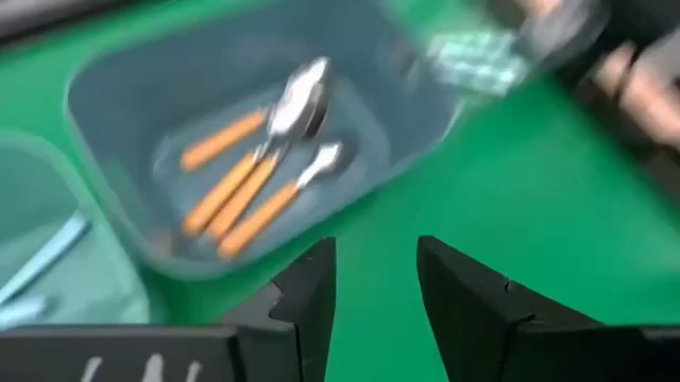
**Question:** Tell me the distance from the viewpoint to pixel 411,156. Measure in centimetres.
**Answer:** 30.5 cm

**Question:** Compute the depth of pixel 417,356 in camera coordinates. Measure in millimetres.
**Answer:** 339 mm

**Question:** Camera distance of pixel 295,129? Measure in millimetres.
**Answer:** 370 mm

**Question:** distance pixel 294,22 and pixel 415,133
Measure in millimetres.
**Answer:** 158 mm

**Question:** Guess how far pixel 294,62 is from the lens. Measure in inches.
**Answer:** 14.8 in

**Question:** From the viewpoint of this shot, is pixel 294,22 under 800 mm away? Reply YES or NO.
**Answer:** YES

